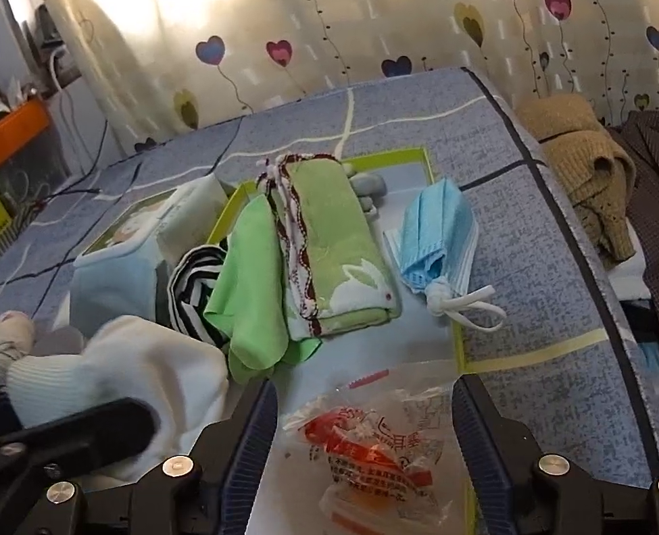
From where the camera stands, is the surface at <543, 270> or the surface at <620, 294> closer?
surface at <543, 270>
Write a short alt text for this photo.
A robot gripper reaches toward cloths, a face mask and a clear plastic packet on a bed.
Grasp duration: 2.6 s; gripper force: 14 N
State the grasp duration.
2.6 s
How far away from the viewer does the rabbit-print towel at <343, 251> sit? Use inches.
8.6
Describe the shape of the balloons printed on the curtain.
The balloons are heart-shaped.
Which is the more distant of the surface at <332, 432> and the surface at <202, 28>?
surface at <202, 28>
Depth to the blue face mask at <441, 238>, please. Use inches.
6.8
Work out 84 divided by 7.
12
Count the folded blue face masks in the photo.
There is one folded blue face mask.
